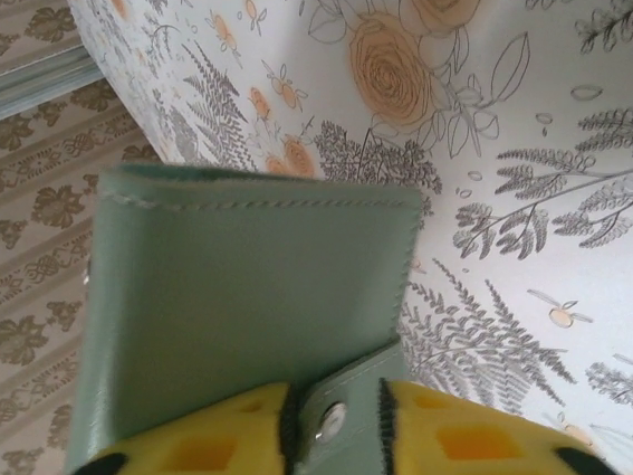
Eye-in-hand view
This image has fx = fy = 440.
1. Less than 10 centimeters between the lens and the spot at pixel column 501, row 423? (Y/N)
Y
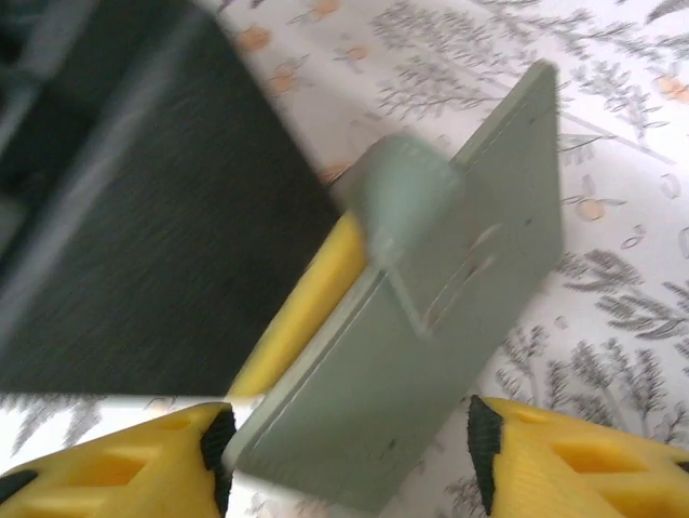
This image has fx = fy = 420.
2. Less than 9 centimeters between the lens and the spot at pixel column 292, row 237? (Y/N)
Y
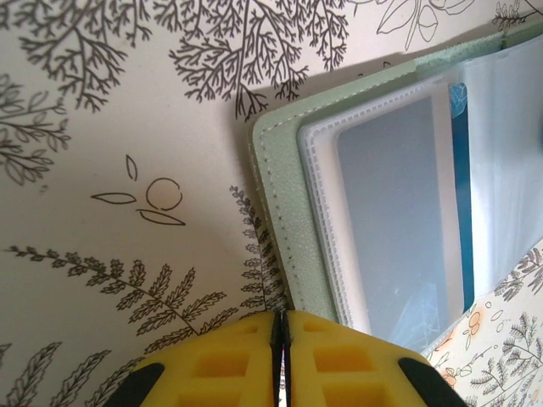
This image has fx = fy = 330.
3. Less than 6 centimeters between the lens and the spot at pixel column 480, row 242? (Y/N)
N
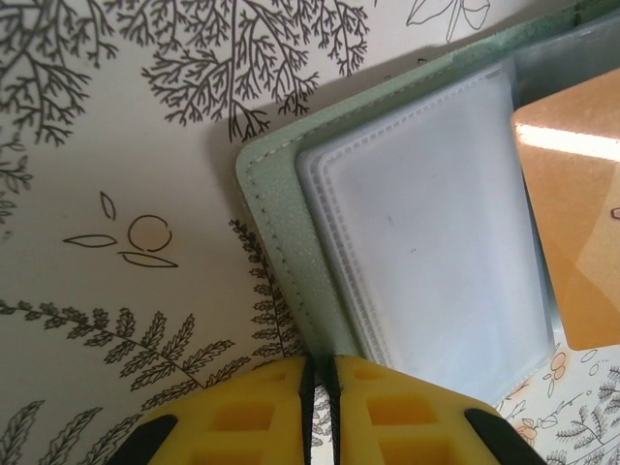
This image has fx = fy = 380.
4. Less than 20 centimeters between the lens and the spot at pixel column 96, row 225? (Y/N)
Y
